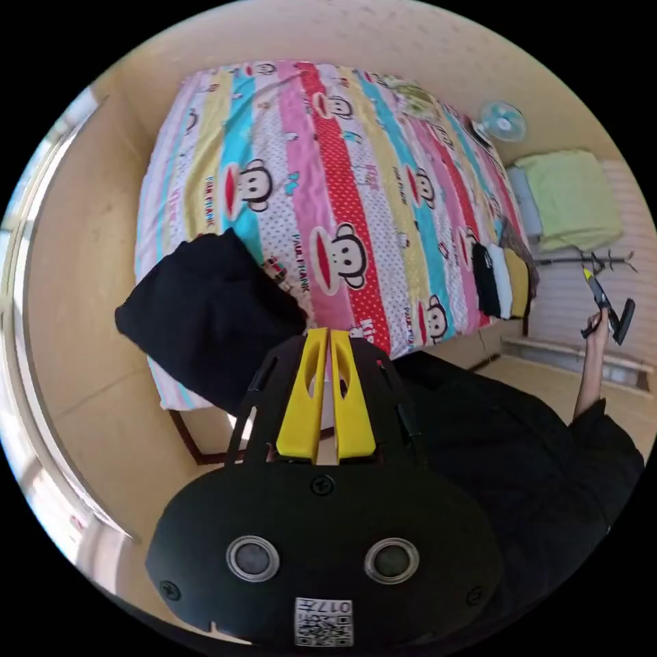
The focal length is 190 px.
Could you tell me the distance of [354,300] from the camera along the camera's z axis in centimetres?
47.7

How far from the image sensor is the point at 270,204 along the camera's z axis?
0.389 m

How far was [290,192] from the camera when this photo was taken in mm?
396

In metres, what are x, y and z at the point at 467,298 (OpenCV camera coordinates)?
(0.498, -0.139, 0.596)

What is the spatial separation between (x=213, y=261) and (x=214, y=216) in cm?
23.7

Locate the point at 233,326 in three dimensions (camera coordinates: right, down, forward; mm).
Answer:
(-130, -13, 232)

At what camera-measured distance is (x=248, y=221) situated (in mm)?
380

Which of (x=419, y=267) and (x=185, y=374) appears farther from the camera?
(x=419, y=267)

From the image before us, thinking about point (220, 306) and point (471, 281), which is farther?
point (471, 281)

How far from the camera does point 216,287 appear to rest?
219mm

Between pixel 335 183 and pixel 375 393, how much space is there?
1.799ft

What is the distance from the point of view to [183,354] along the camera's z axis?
0.714 feet

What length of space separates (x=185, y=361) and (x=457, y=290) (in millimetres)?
764

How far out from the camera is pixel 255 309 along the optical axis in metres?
0.225

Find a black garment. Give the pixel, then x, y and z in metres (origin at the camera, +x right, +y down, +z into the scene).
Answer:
[205, 315], at (-0.167, -0.027, 0.220)

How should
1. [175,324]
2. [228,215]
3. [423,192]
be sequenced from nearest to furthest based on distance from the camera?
[175,324]
[228,215]
[423,192]

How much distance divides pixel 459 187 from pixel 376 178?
0.425 m

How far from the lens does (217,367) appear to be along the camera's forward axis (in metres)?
0.233
